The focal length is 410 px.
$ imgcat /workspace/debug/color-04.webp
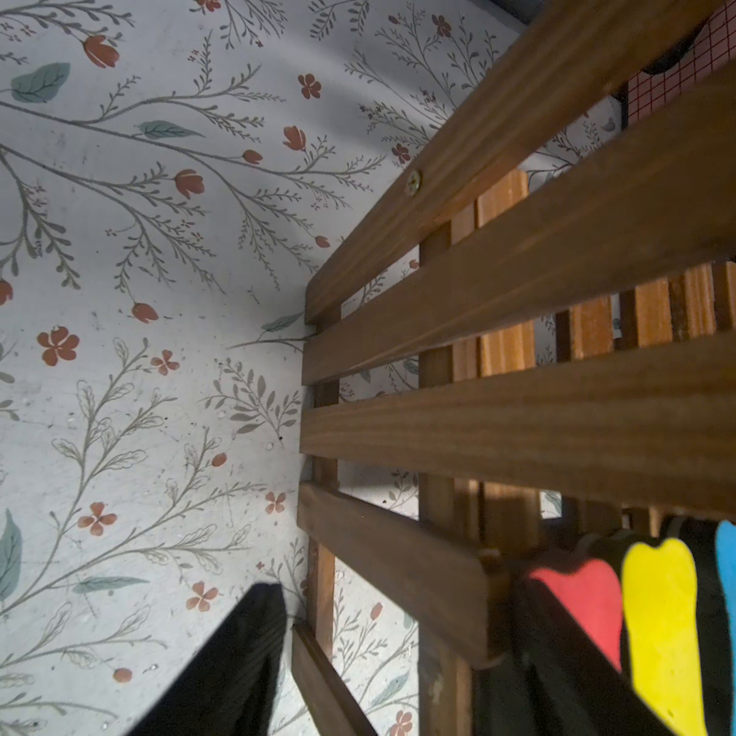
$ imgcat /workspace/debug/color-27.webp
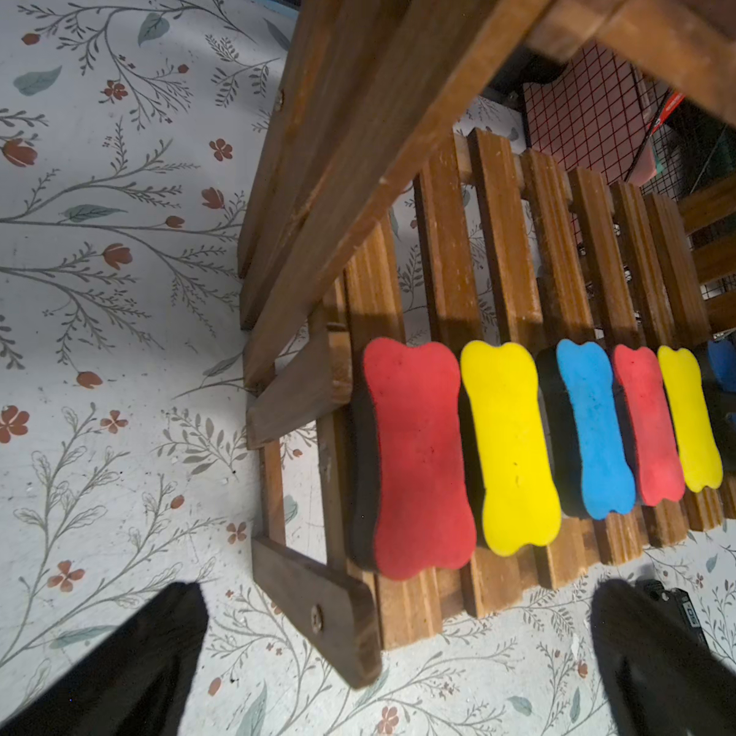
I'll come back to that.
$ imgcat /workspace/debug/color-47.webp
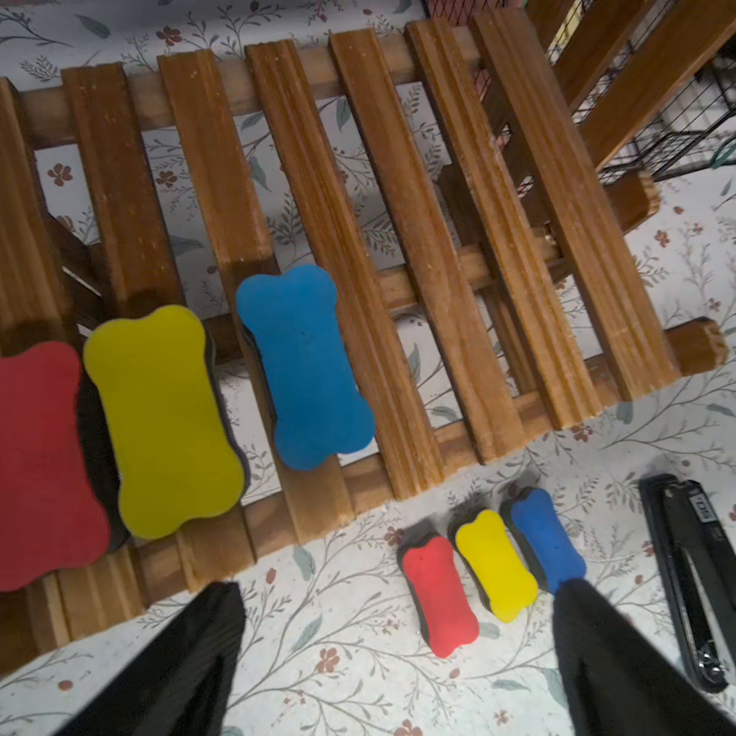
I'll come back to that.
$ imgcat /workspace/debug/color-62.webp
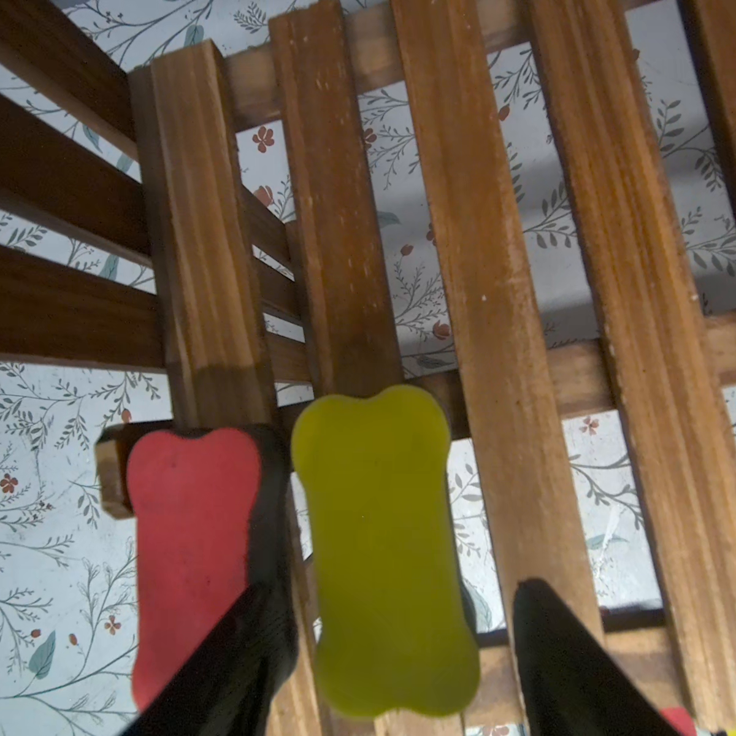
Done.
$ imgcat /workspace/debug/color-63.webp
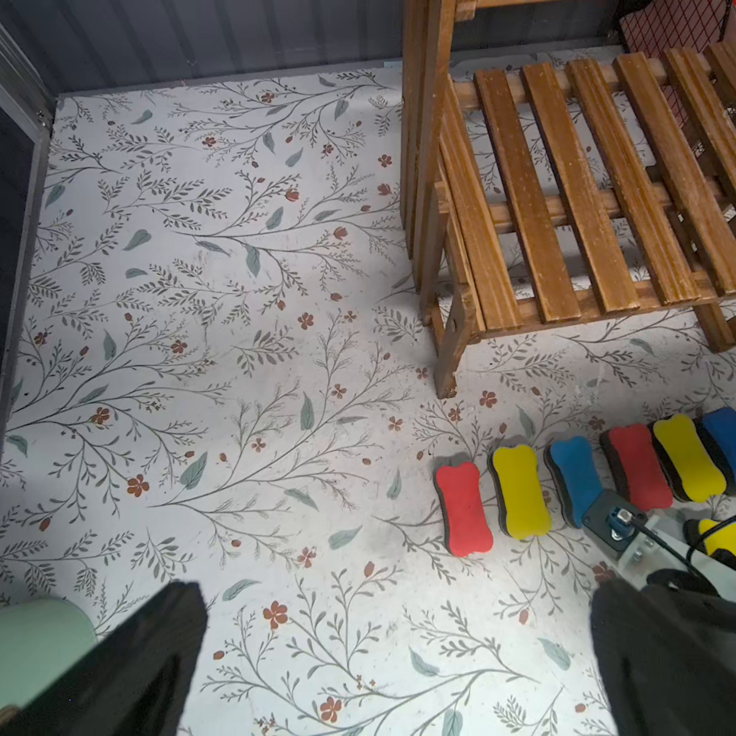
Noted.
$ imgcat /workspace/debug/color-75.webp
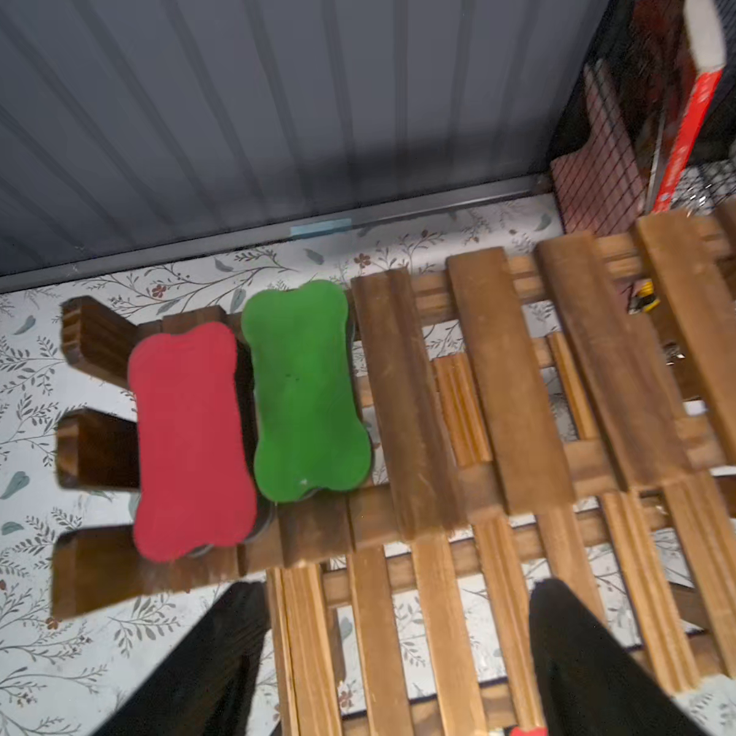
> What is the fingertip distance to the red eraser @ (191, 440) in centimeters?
7.9 centimeters.
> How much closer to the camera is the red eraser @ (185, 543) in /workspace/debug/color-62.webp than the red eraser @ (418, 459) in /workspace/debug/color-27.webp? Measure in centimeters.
2.5 centimeters.
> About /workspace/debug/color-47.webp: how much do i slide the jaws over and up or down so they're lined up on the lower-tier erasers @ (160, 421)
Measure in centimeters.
7.7 centimeters to the left, then 1.1 centimeters up.
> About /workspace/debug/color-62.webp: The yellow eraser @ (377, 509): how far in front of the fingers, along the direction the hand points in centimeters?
1.1 centimeters.
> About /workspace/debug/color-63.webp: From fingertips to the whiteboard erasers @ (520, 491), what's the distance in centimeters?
28.3 centimeters.
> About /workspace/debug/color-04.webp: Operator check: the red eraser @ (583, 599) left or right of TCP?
Right.
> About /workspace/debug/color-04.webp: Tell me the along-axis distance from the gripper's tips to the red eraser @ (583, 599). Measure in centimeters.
0.7 centimeters.
